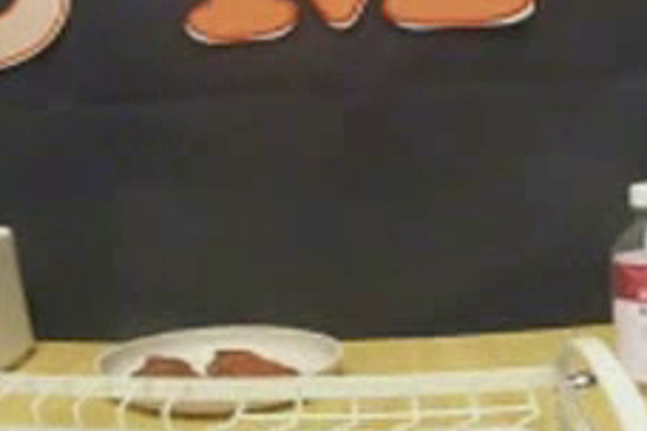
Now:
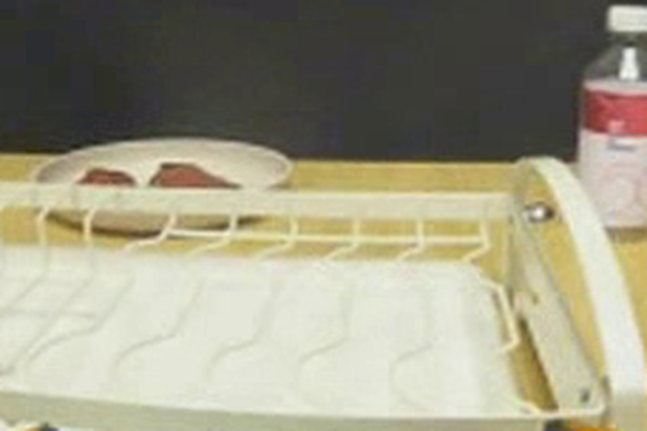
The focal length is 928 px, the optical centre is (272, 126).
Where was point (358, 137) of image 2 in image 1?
[401, 316]
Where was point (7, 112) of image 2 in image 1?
[61, 304]
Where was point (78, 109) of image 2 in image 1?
[129, 299]
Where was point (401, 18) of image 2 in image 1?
[432, 198]
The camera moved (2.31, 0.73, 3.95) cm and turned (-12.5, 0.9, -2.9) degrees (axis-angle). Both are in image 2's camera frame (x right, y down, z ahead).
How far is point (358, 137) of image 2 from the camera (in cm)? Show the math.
Same point in image 1: (401, 316)
Lens distortion: too large to triangulate
Estimated depth ≈ 88.3 cm
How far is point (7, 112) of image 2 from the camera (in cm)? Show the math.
Same point in image 1: (61, 304)
Lens distortion: too large to triangulate
Estimated depth ≈ 94.3 cm
